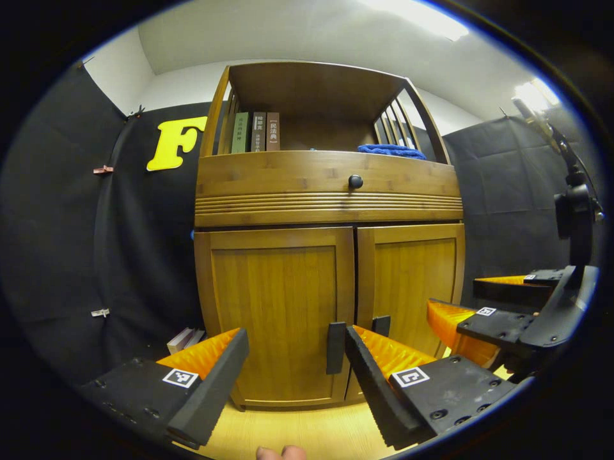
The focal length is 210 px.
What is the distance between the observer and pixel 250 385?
1.038 feet

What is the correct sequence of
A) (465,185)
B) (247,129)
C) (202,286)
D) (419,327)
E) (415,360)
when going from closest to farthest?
(415,360) < (202,286) < (419,327) < (247,129) < (465,185)

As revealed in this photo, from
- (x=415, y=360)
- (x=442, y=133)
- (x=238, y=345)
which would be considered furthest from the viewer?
(x=442, y=133)

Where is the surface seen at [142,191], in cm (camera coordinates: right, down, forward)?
(-70.9, -19.6, 66.0)

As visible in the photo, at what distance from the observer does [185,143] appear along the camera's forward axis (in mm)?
727

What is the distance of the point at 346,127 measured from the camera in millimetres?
792

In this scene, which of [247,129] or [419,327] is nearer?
[419,327]

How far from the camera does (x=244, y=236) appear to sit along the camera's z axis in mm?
329

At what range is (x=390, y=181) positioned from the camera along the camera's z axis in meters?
0.365

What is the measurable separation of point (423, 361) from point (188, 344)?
0.628 m

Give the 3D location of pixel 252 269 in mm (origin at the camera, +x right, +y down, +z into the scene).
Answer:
(-91, 76, 332)

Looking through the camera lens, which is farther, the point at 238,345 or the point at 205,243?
the point at 205,243

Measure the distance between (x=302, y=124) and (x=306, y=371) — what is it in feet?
3.136

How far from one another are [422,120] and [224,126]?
1.870ft

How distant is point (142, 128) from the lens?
661mm

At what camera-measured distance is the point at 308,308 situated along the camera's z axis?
340mm

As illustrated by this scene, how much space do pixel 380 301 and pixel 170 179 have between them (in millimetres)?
896

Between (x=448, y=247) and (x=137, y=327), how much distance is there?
1.215 meters

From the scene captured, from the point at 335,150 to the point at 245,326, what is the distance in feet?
2.536

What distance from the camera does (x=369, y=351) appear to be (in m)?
0.103

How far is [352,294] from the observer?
347mm

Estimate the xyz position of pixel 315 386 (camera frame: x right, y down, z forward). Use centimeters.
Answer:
(2.7, 40.1, 33.2)

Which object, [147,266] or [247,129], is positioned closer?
[247,129]
